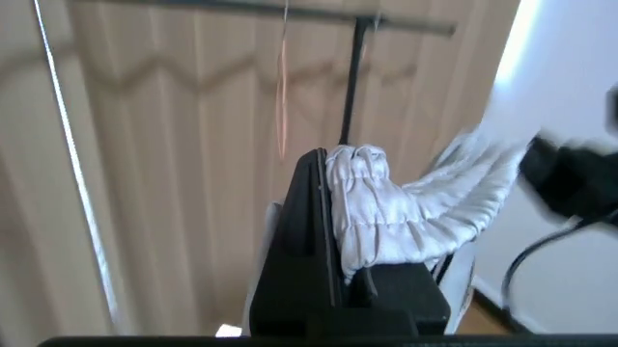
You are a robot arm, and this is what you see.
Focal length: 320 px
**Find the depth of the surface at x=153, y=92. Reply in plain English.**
From the lens, the surface at x=153, y=92 is about 27.2 in away.

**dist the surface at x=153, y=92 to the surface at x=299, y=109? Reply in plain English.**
The actual distance between the surface at x=153, y=92 and the surface at x=299, y=109 is close to 15.2 in.

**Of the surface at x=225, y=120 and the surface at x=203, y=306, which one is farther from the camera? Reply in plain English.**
Of the surface at x=203, y=306 and the surface at x=225, y=120, the more distant from the viewpoint is the surface at x=203, y=306.

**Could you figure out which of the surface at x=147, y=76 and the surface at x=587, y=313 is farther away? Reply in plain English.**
When the surface at x=147, y=76 and the surface at x=587, y=313 are compared by camera distance, the farther is the surface at x=587, y=313.

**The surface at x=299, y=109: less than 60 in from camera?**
yes

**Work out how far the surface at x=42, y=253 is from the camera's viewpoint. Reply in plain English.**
From the viewpoint of this photo, the surface at x=42, y=253 is 29.3 in away.

